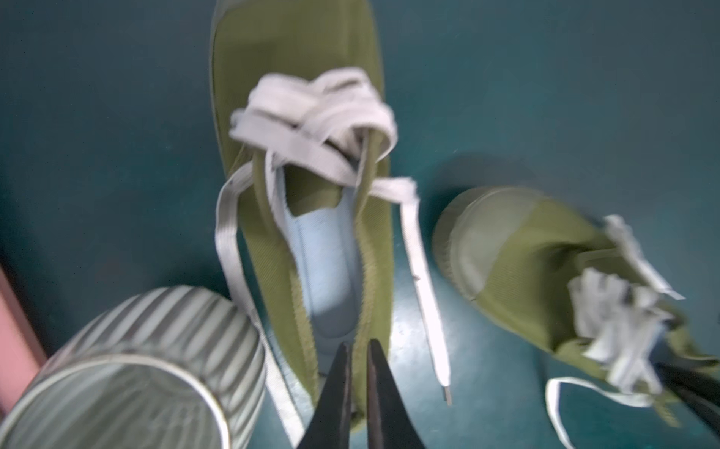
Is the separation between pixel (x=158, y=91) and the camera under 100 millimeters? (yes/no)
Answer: No.
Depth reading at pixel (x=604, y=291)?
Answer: Roughly 161 millimeters.
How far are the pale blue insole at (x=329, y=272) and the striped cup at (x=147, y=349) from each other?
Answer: About 103 millimeters, straight-line.
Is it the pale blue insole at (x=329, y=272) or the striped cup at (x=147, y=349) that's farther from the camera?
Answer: The pale blue insole is the farther one.
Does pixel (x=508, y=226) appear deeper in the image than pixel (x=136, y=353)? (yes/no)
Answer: Yes.
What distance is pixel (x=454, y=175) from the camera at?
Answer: 205 millimeters from the camera.
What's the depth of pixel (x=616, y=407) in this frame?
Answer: The depth is 273 millimeters.
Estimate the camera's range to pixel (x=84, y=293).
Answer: 160 millimeters from the camera.
